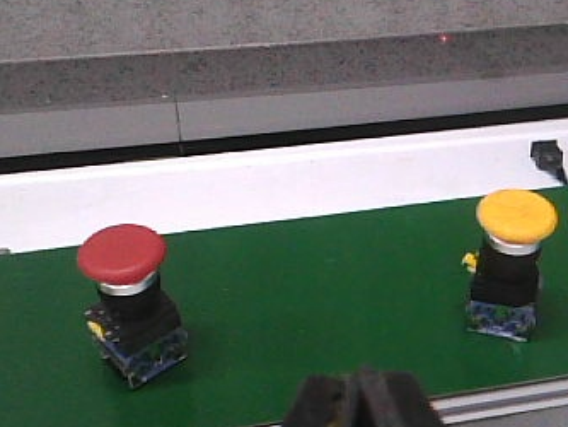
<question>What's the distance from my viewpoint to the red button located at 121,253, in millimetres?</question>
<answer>Relative to the camera, the red button located at 121,253 sits at a depth of 377 millimetres.</answer>
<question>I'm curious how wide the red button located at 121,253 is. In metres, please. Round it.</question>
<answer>In reality, the red button located at 121,253 is 0.04 metres wide.</answer>
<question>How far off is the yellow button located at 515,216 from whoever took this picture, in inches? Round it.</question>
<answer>The yellow button located at 515,216 has a depth from the camera of 16 inches.</answer>
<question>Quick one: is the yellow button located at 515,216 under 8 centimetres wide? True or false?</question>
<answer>True</answer>
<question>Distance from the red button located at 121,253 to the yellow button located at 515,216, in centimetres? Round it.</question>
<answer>The yellow button located at 515,216 and the red button located at 121,253 sit about 19 centimetres from each other.</answer>
